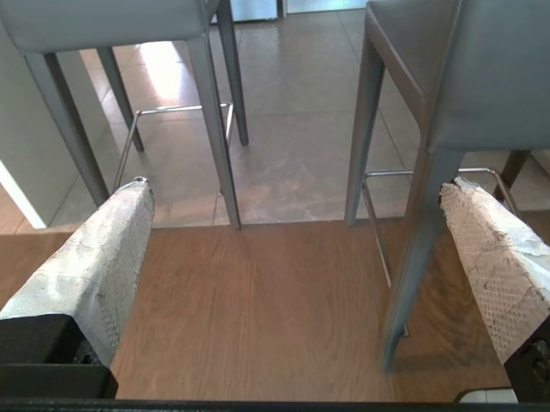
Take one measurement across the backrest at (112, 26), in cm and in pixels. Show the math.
Real span ≈ 35.8 cm
Edges: (6, 26), (207, 26)
Span in pixels = 207 - 6 = 201 px
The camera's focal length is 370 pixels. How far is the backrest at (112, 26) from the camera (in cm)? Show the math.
Distance from the camera = focal length * real span / span in pixels = 370 * 35.8 / 201 = 65.9 cm
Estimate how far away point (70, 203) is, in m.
1.156
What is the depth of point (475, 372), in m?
0.725
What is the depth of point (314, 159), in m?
1.243
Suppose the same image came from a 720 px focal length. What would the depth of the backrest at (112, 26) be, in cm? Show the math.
Distance from the camera = focal length * real span / span in pixels = 720 * 35.8 / 201 = 128.2 cm
